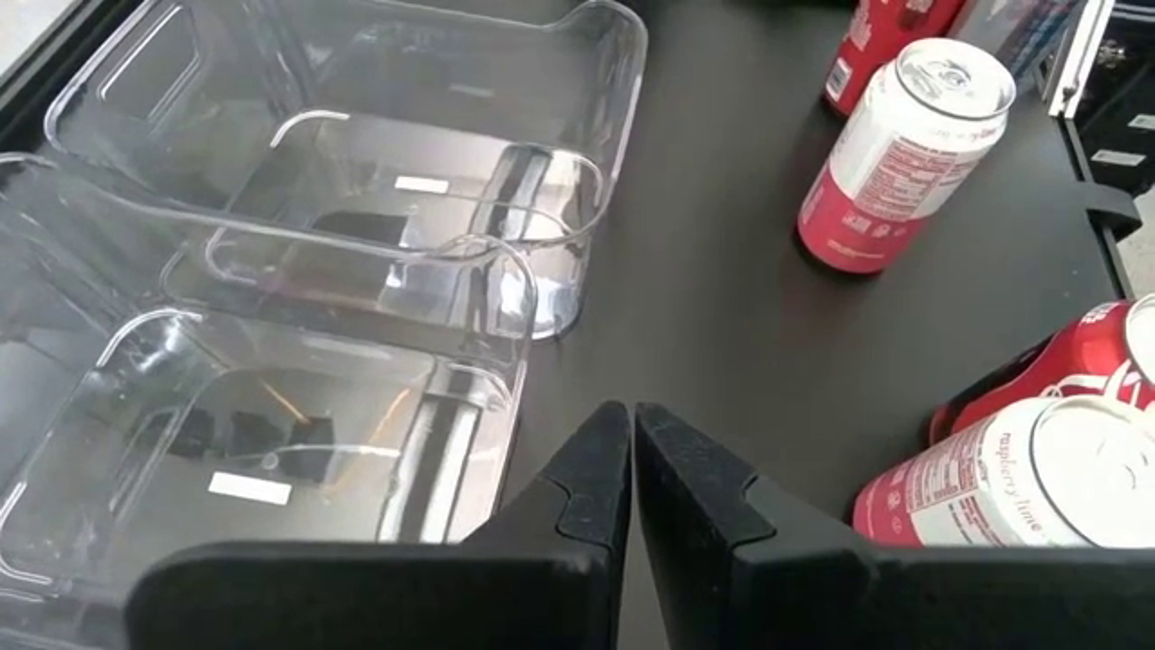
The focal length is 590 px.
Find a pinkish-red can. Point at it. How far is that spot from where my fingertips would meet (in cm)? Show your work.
Where the fingertips would meet: at (636, 434), depth ≈ 11.0 cm
Pinkish-red can: at (897, 154), depth ≈ 28.0 cm
Ahead = object depth - fingertip depth = 28.0 - 11.0 = 17.0 cm
Right of the fingertips ≈ 14.3 cm
Down from the fingertips ≈ -10.5 cm
Total distance = √(ahead² + right² + down²) = √(17.0² + 14.3² + (-10.5)²) = 24.6 cm
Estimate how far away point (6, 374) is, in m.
0.27
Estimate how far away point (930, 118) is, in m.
0.27
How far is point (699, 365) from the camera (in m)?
0.33
